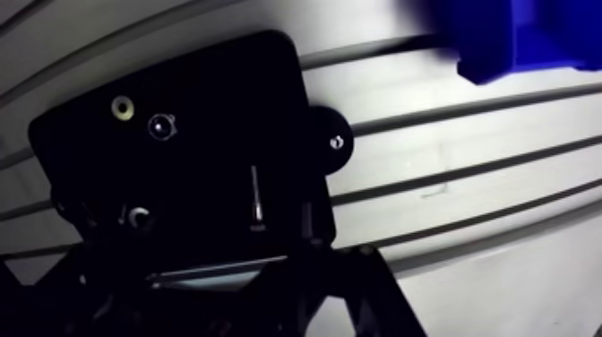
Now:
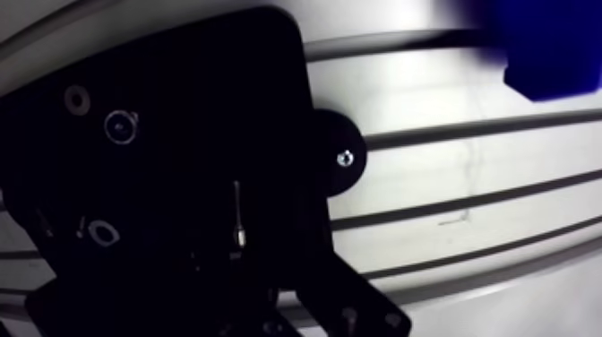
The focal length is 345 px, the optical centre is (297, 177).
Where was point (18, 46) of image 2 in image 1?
[66, 65]
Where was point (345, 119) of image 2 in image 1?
[335, 113]
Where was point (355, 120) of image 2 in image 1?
[342, 113]
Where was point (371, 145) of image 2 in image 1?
[357, 132]
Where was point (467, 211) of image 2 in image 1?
[445, 185]
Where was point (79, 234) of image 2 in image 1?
[120, 221]
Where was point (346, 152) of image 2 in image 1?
[337, 137]
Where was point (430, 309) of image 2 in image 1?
[429, 275]
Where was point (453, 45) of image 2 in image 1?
[418, 48]
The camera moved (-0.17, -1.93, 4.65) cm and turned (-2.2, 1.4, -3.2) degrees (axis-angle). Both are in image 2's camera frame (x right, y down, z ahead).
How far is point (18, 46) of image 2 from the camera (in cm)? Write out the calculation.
In image 1: (66, 65)
Lens distortion: too large to triangulate
Depth by eye ≈ 13.5 cm
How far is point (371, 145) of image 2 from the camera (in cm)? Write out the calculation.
In image 1: (357, 132)
Lens distortion: small
Without the rotation = (357, 132) rotated by (2.2, -1.4, 3.2) degrees = (351, 122)
Disparity in y = 122 − 145 = -23 px
Pixels from centre = 122 − 177 = -55 px
Depth = (focal length × move down − pixels from centre × move ahead) / disparity = (345 × (-1.93) − (-55) × 4.65) / (-23) = (-665.85 − (-255.75)) / (-23) = -410.1 / (-23) = 17.8 cm
